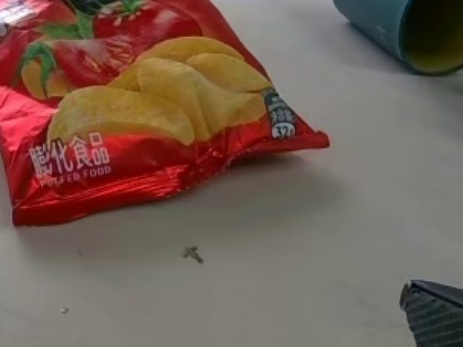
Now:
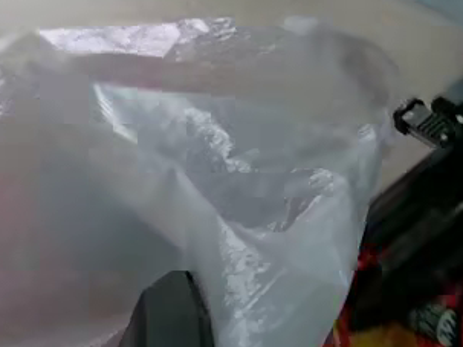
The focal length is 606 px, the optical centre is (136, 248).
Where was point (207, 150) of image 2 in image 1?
out of view
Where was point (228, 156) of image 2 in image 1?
out of view
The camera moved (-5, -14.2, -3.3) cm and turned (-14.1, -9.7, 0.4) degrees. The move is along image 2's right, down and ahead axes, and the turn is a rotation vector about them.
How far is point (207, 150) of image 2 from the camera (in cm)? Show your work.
Same point in image 1: out of view, so can't triangulate
Depth by eye ≈ 10.5 cm
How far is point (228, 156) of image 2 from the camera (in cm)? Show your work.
Same point in image 1: out of view, so can't triangulate
Depth by eye ≈ 10.3 cm
